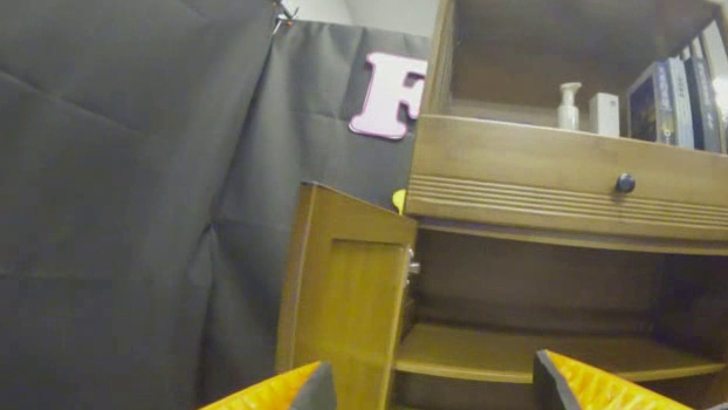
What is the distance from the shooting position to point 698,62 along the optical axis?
49.1cm

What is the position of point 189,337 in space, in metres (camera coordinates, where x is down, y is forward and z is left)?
(0.405, 0.877, 0.485)

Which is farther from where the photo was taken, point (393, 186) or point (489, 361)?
point (393, 186)

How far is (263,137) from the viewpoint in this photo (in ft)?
3.604

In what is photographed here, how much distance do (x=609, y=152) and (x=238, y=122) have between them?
0.999m

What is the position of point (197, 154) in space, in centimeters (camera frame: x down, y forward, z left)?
(-14.7, 94.2, 45.9)

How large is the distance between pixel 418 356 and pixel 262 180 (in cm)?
75.1

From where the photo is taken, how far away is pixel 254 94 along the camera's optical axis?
3.723 ft

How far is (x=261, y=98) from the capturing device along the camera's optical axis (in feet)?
3.709

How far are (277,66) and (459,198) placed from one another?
38.14 inches

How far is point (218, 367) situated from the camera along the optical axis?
94.6cm

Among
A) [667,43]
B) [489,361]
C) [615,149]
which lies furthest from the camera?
[667,43]

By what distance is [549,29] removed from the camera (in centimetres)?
69.5

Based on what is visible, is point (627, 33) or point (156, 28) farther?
point (156, 28)

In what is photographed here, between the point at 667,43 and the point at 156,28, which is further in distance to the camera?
the point at 156,28

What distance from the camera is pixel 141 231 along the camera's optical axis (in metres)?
0.770

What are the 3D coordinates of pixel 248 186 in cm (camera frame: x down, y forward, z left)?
(-5.6, 105.9, 33.9)

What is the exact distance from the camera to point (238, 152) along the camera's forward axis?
3.546 ft

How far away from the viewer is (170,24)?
0.779 meters

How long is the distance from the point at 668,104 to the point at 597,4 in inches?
11.44

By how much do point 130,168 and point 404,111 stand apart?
31.46 inches

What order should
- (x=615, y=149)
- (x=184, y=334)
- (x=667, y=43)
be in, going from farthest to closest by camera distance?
(x=184, y=334) > (x=667, y=43) > (x=615, y=149)

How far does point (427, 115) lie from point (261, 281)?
0.738m
